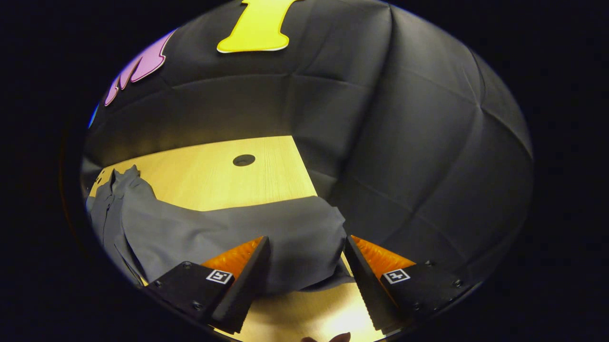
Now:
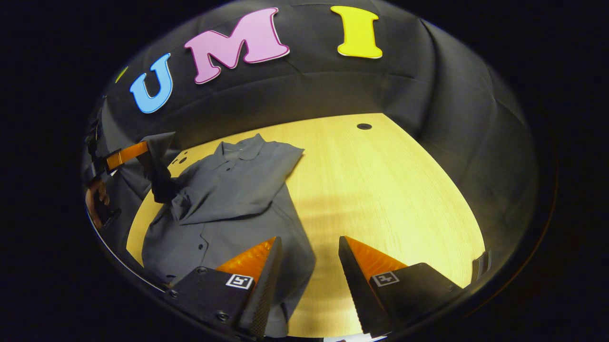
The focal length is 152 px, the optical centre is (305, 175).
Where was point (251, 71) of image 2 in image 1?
[134, 91]
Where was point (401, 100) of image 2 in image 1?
[320, 115]
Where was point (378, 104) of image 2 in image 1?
[284, 122]
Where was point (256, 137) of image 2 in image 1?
[131, 168]
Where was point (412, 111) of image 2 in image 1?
[335, 132]
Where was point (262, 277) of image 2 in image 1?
on the gripper
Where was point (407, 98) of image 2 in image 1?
[328, 111]
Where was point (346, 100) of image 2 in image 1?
[231, 119]
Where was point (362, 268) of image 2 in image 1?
on the gripper
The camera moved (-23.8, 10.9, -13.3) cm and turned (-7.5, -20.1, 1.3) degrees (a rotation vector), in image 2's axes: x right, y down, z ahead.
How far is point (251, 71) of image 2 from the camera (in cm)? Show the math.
Same point in image 1: (134, 91)
Lens distortion: too large to triangulate
Estimated depth ≈ 38.2 cm
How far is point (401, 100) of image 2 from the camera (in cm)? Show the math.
Same point in image 1: (320, 115)
Lens distortion: too large to triangulate
Estimated depth ≈ 47.1 cm
